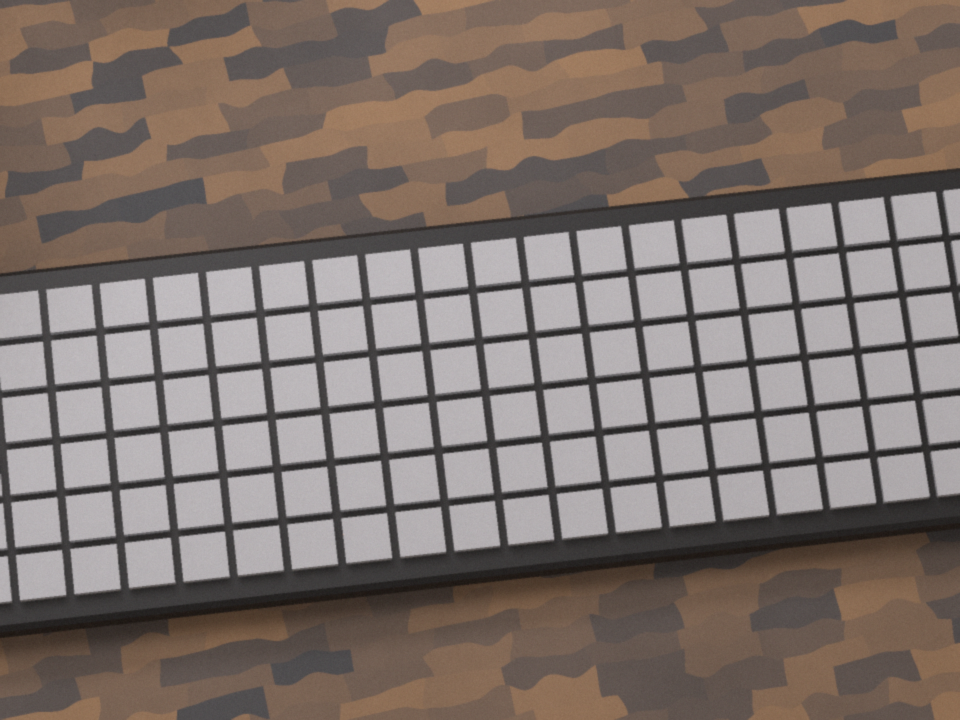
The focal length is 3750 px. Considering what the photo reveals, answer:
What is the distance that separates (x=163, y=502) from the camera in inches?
51.71

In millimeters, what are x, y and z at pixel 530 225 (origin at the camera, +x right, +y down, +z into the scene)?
(18, -48, 1345)

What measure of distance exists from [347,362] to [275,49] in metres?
0.128

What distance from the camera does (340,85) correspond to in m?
1.373

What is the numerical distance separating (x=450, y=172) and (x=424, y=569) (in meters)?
0.152

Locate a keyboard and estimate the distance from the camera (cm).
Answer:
[479, 402], 132.5 cm

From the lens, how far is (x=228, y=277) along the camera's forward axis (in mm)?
1336

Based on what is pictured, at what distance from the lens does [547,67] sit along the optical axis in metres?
1.376

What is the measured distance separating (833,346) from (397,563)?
173mm

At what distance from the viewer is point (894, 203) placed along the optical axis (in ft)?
4.418

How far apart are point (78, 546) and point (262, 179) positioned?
6.04 inches

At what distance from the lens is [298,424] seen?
1.322 m

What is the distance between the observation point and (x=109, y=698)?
1312mm

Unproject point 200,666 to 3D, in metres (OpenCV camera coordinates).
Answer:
(-0.098, 0.107, 1.315)

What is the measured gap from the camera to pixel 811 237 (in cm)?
134.3
